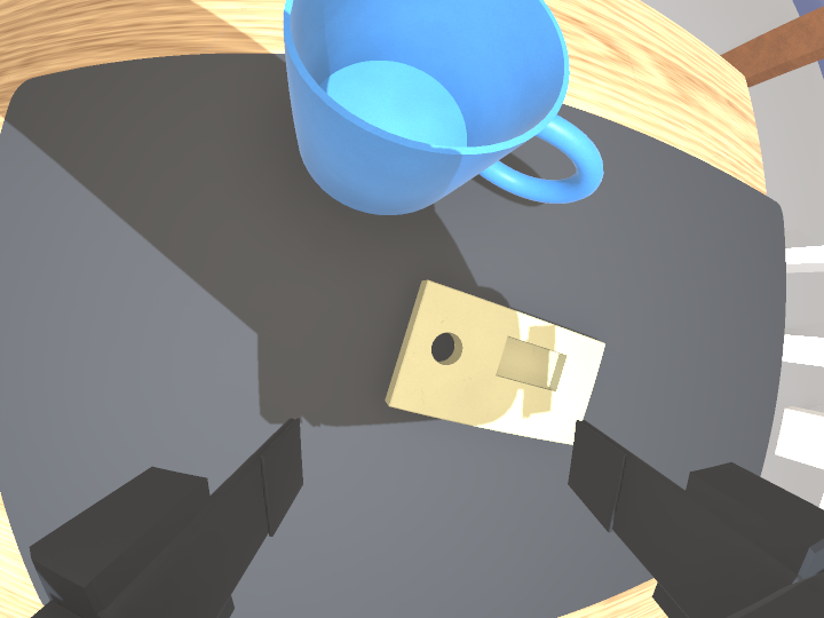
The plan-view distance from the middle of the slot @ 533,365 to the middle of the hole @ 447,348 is 44 millimeters.
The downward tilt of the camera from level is 76°.
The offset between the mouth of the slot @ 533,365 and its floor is 7 millimeters.
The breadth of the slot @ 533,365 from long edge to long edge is 19 millimeters.
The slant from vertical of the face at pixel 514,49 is 1°.
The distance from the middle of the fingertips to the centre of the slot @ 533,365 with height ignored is 63 millimeters.
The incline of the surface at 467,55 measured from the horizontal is 89°.
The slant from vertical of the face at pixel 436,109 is 90°.
